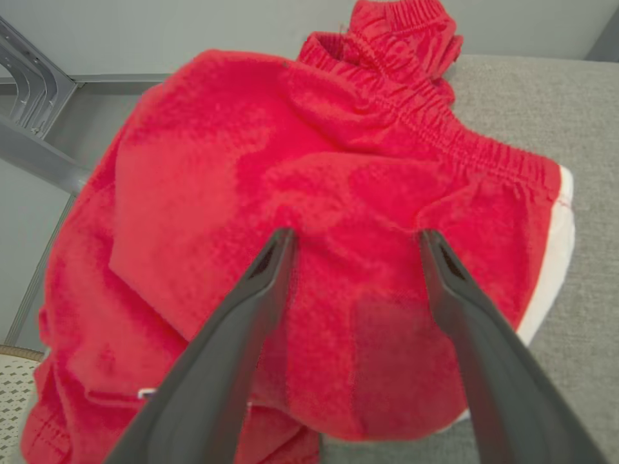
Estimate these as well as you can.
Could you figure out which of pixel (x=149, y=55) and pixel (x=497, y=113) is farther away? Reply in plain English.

Between pixel (x=149, y=55) and pixel (x=497, y=113), the one lying at greater depth is pixel (x=149, y=55).

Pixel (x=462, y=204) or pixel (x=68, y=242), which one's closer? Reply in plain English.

When pixel (x=68, y=242) and pixel (x=462, y=204) are compared by distance to the camera, the closer is pixel (x=462, y=204).

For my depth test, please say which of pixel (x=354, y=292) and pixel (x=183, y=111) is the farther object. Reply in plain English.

Depth comparison of pixel (x=354, y=292) and pixel (x=183, y=111): the farther is pixel (x=183, y=111).

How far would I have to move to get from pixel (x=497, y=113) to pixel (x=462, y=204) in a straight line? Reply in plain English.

The real-world distance between pixel (x=497, y=113) and pixel (x=462, y=204) is approximately 7cm.

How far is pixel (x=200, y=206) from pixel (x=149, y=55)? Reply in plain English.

Going straight from pixel (x=200, y=206) to pixel (x=149, y=55) covers 60cm.

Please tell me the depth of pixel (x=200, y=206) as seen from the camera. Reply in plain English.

The range from the camera to pixel (x=200, y=206) is 11cm.

